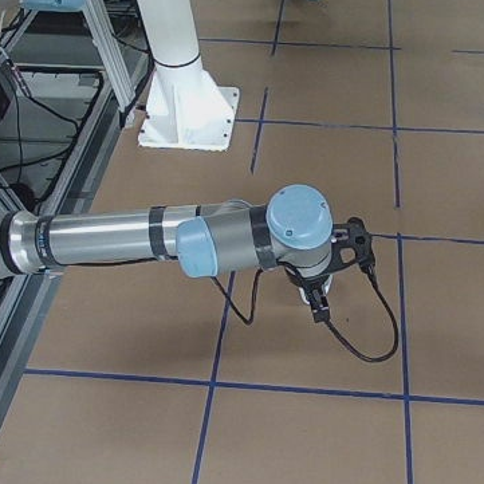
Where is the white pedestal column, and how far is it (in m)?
(184, 107), 1.370 m
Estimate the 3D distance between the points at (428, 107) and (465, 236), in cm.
49.1
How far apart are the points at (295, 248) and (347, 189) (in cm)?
75.3
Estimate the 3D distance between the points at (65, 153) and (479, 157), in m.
1.993
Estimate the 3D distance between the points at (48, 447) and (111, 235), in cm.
51.7
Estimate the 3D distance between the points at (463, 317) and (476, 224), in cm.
27.7
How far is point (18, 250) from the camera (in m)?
0.710
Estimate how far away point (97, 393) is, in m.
1.010
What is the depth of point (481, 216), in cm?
128.1
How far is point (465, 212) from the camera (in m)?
1.286
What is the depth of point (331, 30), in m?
1.772
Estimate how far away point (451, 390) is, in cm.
101.5
